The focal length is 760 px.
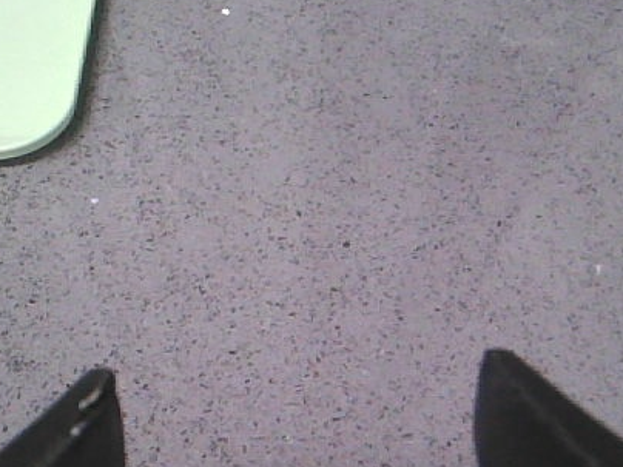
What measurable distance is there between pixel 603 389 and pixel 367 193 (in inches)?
5.16

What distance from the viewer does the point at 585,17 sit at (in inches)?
17.43

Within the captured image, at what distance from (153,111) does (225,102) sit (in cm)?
3.7

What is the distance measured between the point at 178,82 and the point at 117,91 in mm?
31

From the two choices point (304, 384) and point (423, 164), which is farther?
point (423, 164)

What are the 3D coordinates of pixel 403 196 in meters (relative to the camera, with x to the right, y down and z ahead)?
(0.044, -0.018, 0.362)

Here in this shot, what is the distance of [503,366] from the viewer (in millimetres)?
109

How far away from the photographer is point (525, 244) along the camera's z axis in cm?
35.1

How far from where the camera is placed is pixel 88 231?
0.337 metres

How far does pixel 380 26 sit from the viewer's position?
1.401 ft

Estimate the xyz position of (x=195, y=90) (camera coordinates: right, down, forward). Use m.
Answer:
(-0.060, -0.074, 0.390)

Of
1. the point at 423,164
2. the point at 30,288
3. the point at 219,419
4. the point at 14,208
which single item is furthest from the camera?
the point at 423,164

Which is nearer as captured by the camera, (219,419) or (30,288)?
(219,419)

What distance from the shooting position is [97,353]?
0.306 metres

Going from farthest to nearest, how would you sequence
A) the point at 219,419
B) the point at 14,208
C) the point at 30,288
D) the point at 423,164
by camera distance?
the point at 423,164 → the point at 14,208 → the point at 30,288 → the point at 219,419

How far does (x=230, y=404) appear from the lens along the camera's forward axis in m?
0.299

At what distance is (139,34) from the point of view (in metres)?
0.409

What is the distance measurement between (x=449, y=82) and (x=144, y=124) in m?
0.162

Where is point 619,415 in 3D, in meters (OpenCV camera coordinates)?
(0.122, 0.072, 0.309)

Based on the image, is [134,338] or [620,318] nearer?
[134,338]

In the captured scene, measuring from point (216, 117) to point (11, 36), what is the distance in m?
0.123

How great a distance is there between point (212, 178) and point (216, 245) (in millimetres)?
38

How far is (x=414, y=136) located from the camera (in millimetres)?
383
